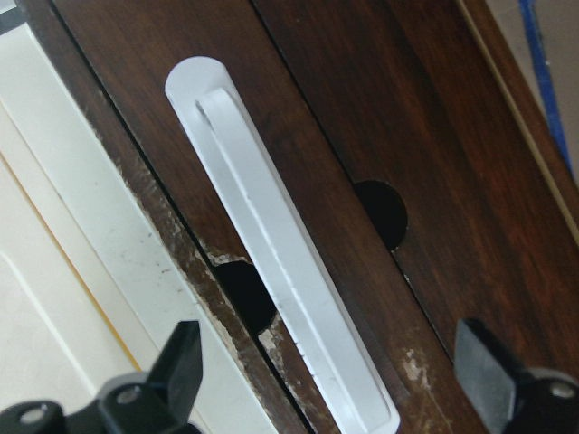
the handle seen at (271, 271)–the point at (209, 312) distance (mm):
39
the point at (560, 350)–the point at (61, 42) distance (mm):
300
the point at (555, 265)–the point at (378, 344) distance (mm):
110
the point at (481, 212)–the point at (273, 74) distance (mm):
130
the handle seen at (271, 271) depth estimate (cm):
18.7
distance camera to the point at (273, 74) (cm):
20.5
